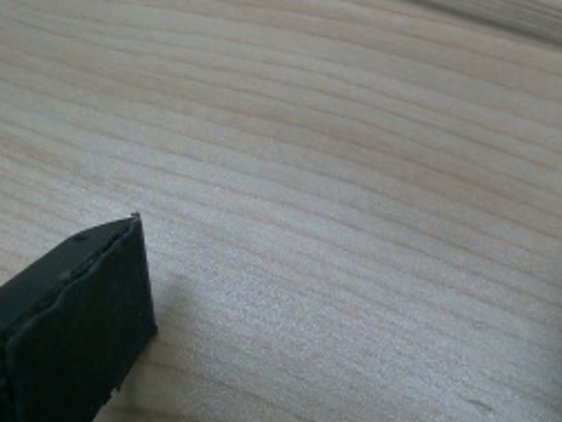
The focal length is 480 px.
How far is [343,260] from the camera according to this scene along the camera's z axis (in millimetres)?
100

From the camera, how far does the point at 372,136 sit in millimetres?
112

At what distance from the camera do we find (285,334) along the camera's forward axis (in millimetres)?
94

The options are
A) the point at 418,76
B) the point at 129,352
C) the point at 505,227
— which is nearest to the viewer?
the point at 129,352

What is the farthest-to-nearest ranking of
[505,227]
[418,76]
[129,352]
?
1. [418,76]
2. [505,227]
3. [129,352]

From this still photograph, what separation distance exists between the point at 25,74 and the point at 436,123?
105 millimetres

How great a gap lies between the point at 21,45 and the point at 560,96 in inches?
5.54

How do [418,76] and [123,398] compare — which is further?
[418,76]

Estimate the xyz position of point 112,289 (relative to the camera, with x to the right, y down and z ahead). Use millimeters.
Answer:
(-24, 11, 72)

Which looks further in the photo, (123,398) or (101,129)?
(101,129)

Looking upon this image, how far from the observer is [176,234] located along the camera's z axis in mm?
106

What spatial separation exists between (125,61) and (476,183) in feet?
0.307

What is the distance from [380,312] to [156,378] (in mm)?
44

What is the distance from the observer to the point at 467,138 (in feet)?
0.360

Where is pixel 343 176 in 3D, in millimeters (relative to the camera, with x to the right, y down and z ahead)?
(14, -8, 109)

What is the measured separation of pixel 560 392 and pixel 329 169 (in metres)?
0.064

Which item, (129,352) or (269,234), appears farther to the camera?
(269,234)

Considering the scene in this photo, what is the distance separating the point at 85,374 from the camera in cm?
6.7

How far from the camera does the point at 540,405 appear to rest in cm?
8.3

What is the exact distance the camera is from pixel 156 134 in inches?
4.67

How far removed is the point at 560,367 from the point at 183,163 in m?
0.090

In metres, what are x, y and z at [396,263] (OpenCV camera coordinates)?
(0.024, 0.011, 0.098)

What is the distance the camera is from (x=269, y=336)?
0.310 feet
